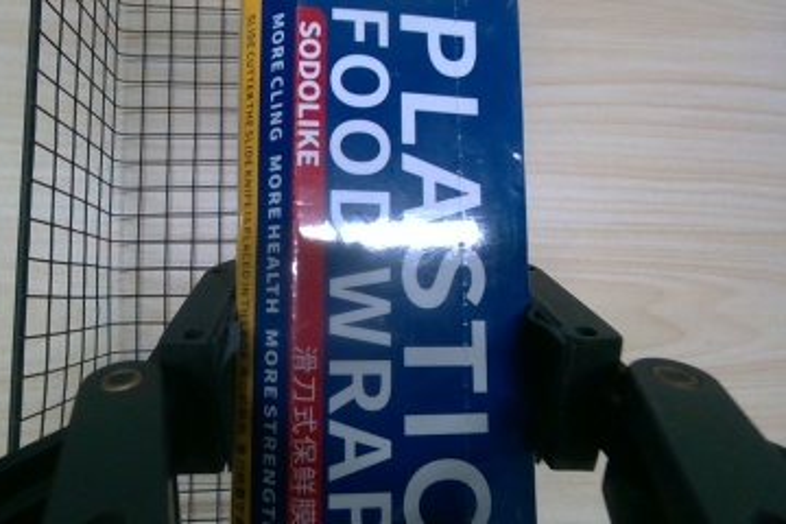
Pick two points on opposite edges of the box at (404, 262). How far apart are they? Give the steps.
True span: about 5.1 cm
Opposite edges: (239, 262), (527, 262)
Span in pixels = 527 - 239 = 288 px
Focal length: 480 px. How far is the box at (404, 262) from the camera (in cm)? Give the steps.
Distance from the camera = focal length * true span / span in pixels = 480 * 5.1 / 288 = 8.5 cm
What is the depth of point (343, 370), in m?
0.078
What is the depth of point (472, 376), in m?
0.080
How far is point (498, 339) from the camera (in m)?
0.081
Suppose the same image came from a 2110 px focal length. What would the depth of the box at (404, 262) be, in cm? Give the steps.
Distance from the camera = focal length * true span / span in pixels = 2110 * 5.1 / 288 = 37.4 cm
